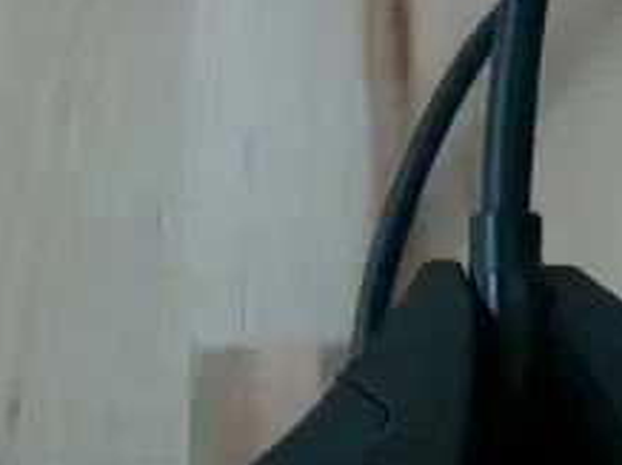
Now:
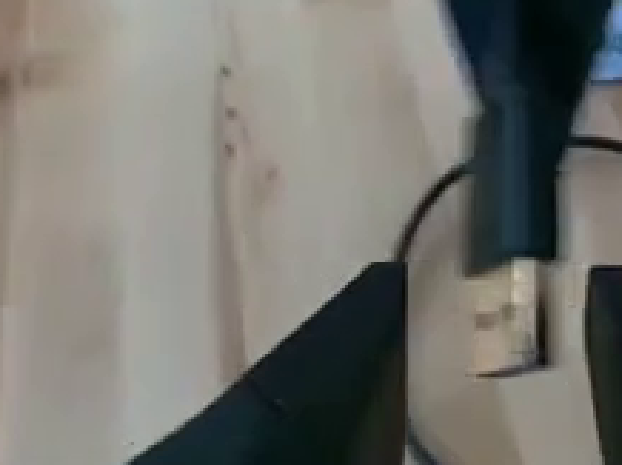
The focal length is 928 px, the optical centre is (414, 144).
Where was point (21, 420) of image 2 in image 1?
[10, 17]
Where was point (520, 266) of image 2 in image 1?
moved
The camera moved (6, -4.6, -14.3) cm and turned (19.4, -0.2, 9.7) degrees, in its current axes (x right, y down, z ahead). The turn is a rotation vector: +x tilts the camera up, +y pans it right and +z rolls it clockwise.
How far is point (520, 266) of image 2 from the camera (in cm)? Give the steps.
Match in image 1: it moved, so can't triangulate
Estimated depth ≈ 12.1 cm
